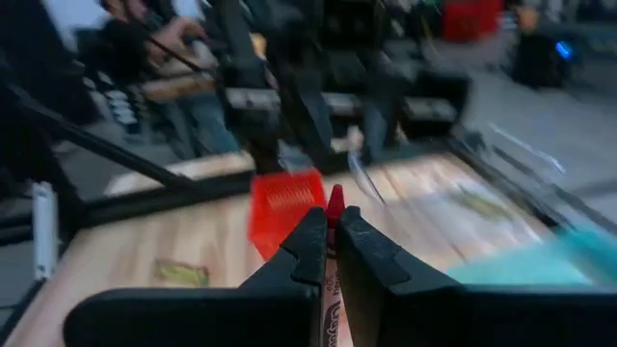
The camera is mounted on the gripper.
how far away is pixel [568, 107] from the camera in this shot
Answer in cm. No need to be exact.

Around 259 cm.

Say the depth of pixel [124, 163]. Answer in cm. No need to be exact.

Its depth is about 52 cm.

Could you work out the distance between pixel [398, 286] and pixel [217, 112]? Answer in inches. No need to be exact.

Straight line: 70 in.

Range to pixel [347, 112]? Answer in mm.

Estimated at 238 mm.

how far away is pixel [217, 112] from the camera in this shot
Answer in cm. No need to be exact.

Pixel [217, 112] sits about 173 cm away.

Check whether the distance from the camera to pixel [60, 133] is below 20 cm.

No

